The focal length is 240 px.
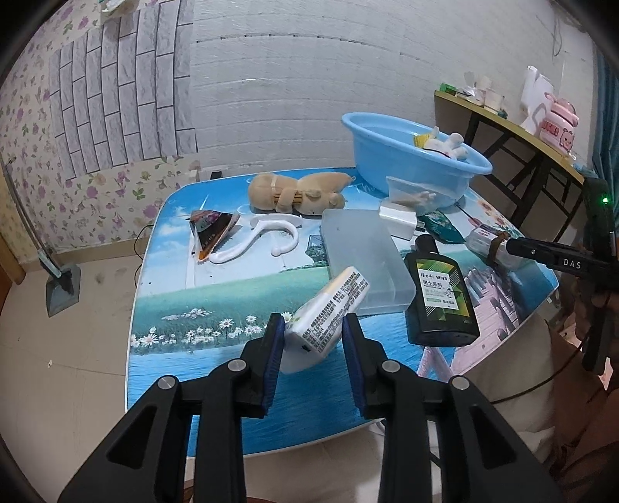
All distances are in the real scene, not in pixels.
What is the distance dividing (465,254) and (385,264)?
0.475 ft

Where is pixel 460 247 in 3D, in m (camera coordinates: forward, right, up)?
(0.261, 0.192, 0.013)

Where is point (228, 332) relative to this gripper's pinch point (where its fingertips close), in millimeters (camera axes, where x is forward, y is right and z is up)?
(35, -62, -21)

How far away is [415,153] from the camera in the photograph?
0.758ft

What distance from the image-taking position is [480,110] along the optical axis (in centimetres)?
50.5

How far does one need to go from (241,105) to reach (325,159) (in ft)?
1.22

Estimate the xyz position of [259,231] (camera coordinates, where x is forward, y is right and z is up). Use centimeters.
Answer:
(23.5, -5.2, 2.7)

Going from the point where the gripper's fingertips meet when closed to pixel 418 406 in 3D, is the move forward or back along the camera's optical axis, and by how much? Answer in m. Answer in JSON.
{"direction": "back", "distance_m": 0.076}

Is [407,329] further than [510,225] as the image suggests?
No

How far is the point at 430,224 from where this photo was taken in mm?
278

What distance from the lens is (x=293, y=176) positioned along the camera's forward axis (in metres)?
0.35

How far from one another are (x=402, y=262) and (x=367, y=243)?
0.04 metres

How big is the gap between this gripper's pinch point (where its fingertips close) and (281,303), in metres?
0.06

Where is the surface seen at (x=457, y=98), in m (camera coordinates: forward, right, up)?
(0.583, 0.522, 0.570)

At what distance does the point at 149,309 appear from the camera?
6.68 inches

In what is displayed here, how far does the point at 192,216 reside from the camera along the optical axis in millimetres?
212

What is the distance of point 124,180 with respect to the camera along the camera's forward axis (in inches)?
26.47

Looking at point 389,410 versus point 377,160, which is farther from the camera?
point 377,160

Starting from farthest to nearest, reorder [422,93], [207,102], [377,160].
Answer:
[422,93]
[207,102]
[377,160]

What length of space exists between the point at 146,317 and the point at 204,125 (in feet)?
2.35

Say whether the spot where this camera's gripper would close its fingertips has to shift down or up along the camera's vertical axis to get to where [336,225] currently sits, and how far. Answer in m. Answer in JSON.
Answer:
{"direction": "up", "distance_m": 0.066}

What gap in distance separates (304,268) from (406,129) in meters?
0.38

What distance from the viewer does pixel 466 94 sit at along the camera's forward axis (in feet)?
1.77

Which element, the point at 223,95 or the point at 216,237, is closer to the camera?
the point at 216,237

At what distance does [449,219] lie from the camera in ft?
1.01

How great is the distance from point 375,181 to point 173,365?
1.075ft

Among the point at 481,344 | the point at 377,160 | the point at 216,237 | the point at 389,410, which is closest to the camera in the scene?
the point at 389,410
